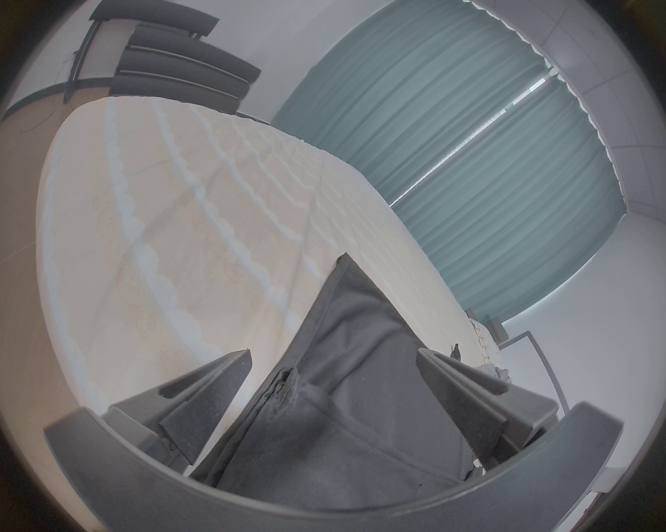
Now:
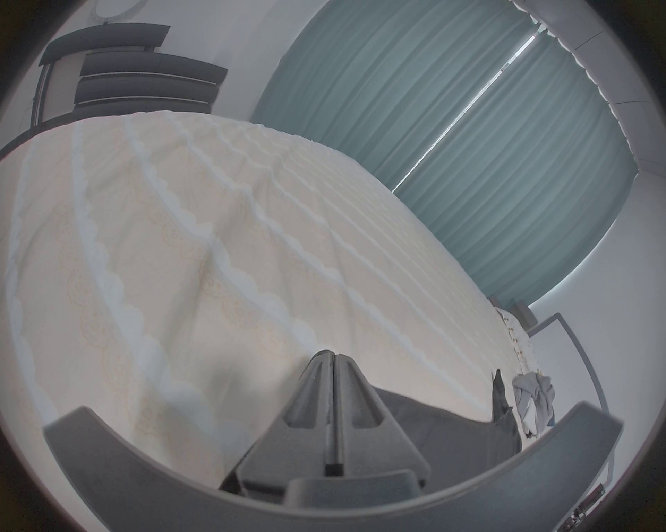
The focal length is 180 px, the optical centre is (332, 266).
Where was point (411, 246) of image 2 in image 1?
[398, 246]
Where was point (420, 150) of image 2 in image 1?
[420, 173]
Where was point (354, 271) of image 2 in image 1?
[362, 244]
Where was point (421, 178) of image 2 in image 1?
[417, 197]
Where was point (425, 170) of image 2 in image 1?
[421, 191]
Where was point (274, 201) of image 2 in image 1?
[323, 199]
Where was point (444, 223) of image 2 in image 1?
[432, 238]
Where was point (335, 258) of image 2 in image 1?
[353, 235]
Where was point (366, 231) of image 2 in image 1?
[369, 228]
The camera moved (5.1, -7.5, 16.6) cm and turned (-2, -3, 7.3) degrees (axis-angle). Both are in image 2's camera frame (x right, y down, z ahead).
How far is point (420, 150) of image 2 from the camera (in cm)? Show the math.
Same point in image 1: (420, 173)
Lens distortion: too large to triangulate
Depth by eye ≈ 111.1 cm
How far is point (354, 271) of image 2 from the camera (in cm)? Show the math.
Same point in image 1: (362, 244)
Lens distortion: small
Corrected for the turn = (362, 244) rotated by (2, 3, -7.3) degrees = (368, 233)
Shift in y = 233 - 271 = -38 px
Pixels from centre = 233 - 266 = -33 px
Depth = (focal length · move down - pixels from centre · move ahead) / shift = (180 · (-7.5) - (-33) · 16.6) / (-38) = (-1350 - (-547.8)) / (-38) = -802.2 / (-38) = 21.1 cm
